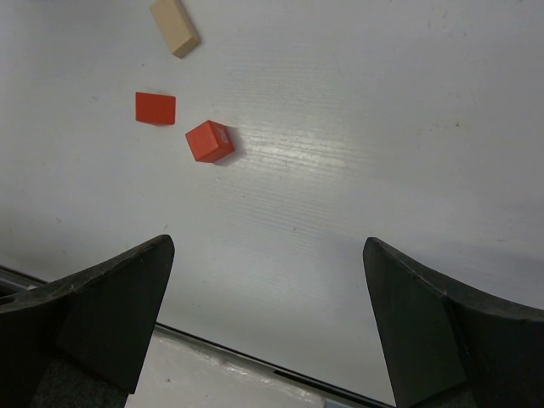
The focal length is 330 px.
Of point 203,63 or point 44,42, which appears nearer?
point 203,63

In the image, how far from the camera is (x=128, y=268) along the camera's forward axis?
10.8 cm

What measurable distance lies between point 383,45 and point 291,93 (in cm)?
8.7

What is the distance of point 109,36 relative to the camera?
1.228 ft

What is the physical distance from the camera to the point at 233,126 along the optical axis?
1.074ft

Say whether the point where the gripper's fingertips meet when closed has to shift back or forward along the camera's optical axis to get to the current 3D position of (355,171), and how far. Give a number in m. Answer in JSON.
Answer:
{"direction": "forward", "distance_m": 0.141}

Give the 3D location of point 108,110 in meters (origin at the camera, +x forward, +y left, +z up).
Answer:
(0.379, 0.197, 0.105)

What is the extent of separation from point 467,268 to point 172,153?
29.6cm

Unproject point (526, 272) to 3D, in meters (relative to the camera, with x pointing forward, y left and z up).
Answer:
(0.251, -0.188, -0.054)

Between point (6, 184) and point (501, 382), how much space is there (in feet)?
1.85

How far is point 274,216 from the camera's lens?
1.041 ft

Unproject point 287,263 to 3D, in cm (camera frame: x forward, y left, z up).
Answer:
(31.5, -0.7, -5.8)

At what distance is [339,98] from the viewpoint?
0.957ft

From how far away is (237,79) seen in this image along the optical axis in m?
0.32

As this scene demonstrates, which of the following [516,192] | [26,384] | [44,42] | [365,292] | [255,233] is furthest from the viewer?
[44,42]

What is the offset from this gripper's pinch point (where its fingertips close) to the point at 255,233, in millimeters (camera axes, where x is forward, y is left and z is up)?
(176, 18, -12)

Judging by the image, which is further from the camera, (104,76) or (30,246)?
(30,246)

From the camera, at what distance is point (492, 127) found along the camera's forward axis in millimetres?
254

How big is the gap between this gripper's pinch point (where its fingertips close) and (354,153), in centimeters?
16.9

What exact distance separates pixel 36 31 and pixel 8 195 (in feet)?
0.71

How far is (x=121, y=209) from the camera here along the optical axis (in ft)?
1.24

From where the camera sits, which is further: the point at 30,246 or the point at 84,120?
the point at 30,246

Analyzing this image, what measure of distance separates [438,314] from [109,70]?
41.6cm

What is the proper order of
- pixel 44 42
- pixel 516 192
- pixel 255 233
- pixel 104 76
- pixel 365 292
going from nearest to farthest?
pixel 516 192
pixel 365 292
pixel 255 233
pixel 104 76
pixel 44 42

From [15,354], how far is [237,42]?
318 millimetres

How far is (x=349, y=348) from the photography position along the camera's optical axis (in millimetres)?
300

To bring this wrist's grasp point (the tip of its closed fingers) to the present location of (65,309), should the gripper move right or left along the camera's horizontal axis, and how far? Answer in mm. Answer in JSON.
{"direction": "left", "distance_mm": 44}
